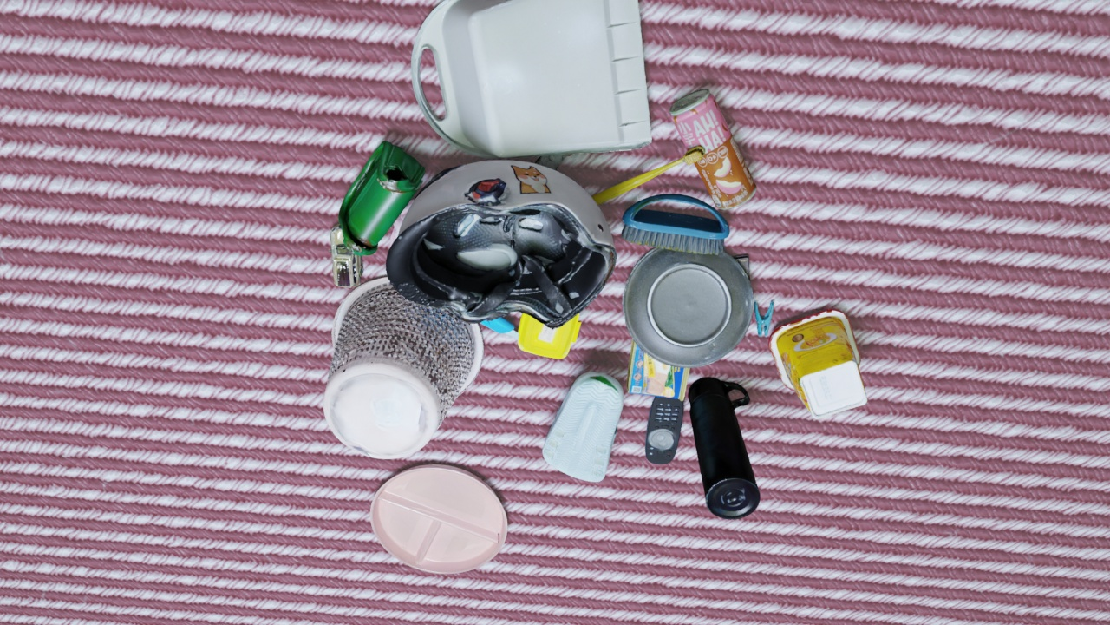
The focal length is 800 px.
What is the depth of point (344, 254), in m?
1.091
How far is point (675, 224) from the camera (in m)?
1.023
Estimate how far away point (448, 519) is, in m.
1.315
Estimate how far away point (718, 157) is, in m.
0.976
